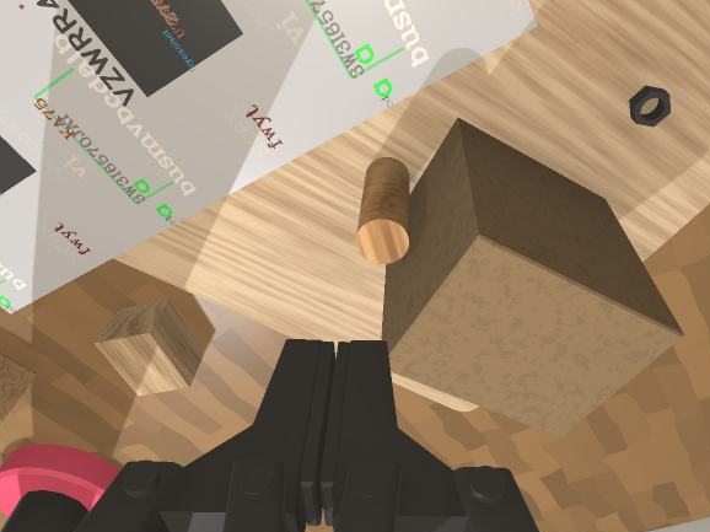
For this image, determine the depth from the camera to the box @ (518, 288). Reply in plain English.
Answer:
Estimated at 15.7 centimeters.
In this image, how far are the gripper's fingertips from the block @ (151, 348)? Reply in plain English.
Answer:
20.3 centimeters in a straight line.
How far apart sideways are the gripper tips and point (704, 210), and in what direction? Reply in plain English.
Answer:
About 14.8 centimeters right.
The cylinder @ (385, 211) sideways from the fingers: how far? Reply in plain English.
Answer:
That's 0.6 centimeters right.
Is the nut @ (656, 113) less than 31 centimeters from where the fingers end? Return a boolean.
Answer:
True
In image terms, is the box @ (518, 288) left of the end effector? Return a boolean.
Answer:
False
